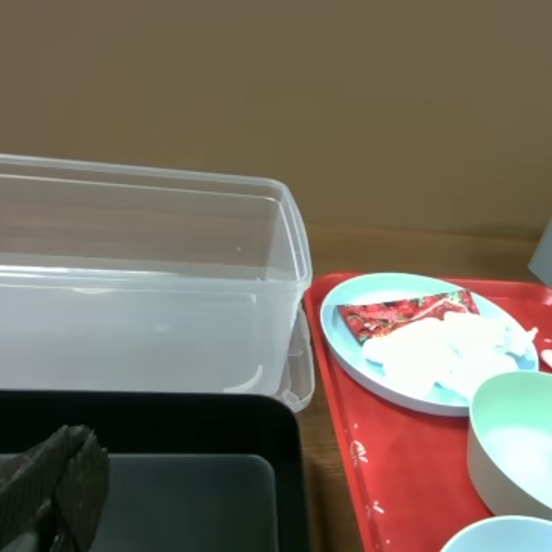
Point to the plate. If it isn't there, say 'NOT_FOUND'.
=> (382, 289)
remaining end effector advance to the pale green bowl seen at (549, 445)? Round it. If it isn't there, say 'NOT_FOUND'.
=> 0.18 metres
